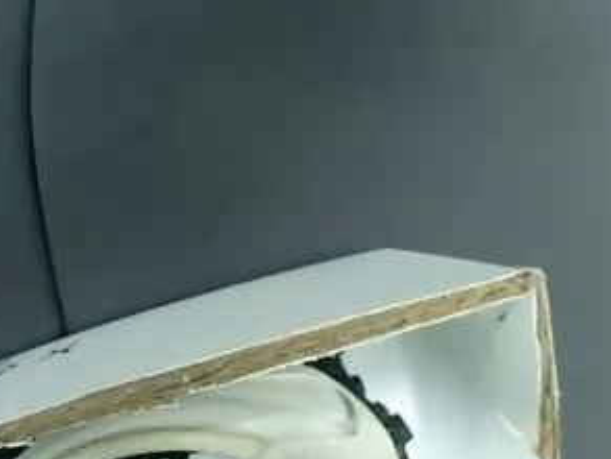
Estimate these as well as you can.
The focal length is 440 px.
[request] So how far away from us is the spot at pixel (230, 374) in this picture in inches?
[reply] about 3.3 inches
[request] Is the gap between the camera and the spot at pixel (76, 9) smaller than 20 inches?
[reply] yes
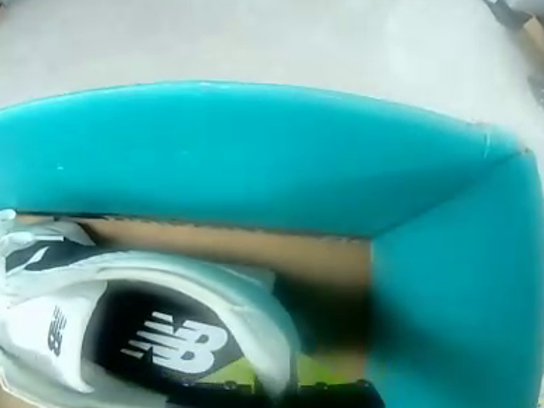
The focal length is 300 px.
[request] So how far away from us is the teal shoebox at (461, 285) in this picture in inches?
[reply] about 3.9 inches
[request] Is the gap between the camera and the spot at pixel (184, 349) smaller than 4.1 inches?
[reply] no
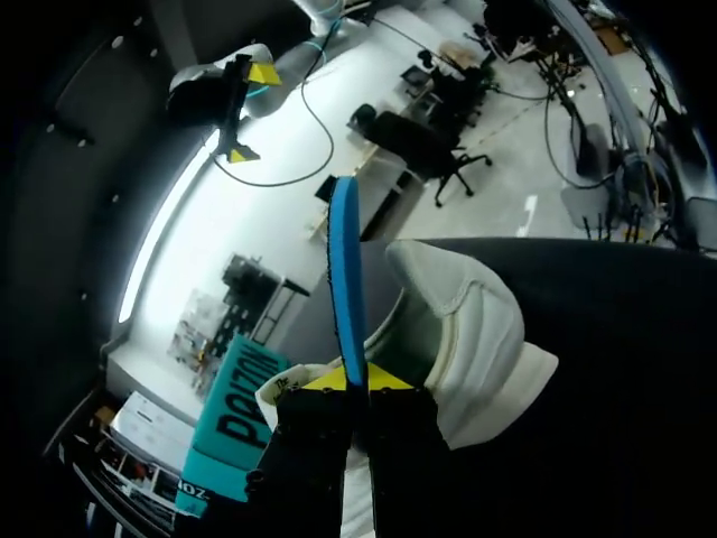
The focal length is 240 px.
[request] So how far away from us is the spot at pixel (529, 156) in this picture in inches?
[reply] about 49.6 inches
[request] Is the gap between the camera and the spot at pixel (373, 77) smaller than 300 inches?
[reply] yes
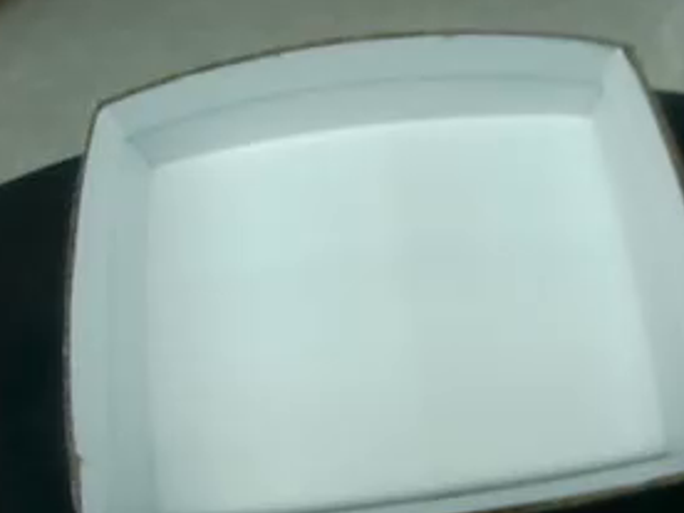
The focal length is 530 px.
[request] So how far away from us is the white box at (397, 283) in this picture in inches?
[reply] about 14.5 inches
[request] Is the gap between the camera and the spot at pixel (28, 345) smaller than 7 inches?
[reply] no
